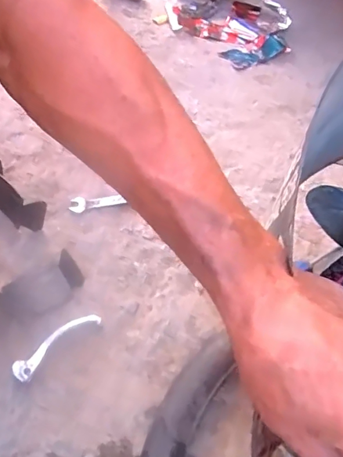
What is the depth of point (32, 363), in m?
0.499
